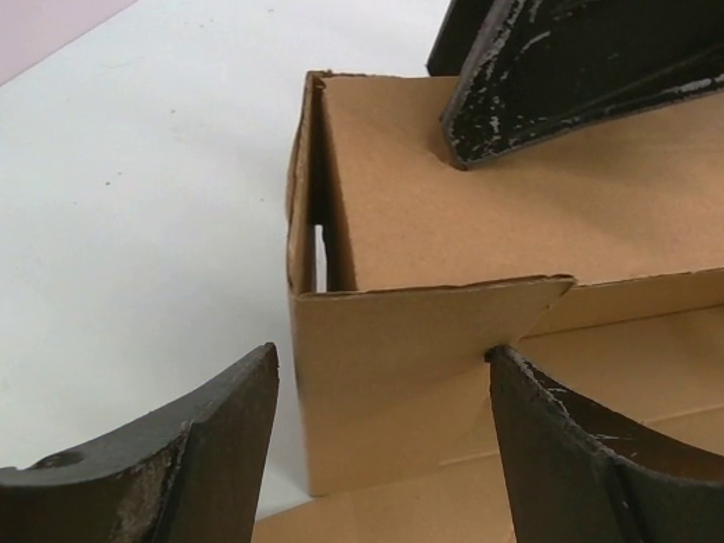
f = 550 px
Estimate how far from the lens the spot at (642, 475) is.
Answer:
roughly 61 millimetres
From where this photo was taken, how far away is the spot at (719, 414)?
Answer:
roughly 277 millimetres
Find the distance between the spot at (709, 355) and the camera.
Answer:
roughly 297 millimetres
Tell me if the spot at (412, 526) is farther away than the spot at (714, 252). Return a boolean.
Answer:
true
depth from camera for the spot at (430, 514)
Answer:
roughly 246 millimetres
